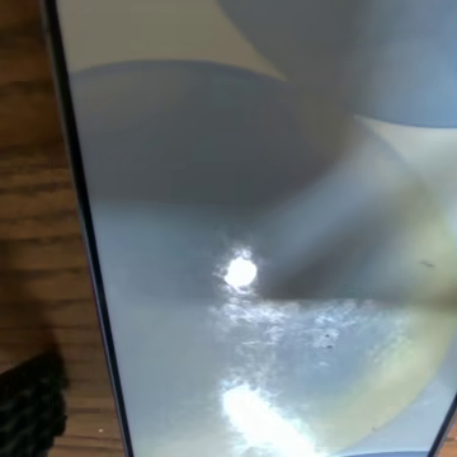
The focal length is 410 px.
What's the left-right separation from the fingertips to the phone at <324, 145> (cm)?
Answer:
Right 1.1 cm
To aim at the phone at <324, 145>, must I shift up or down in what my camera sees?
A. down
B. up
Answer:
B. up
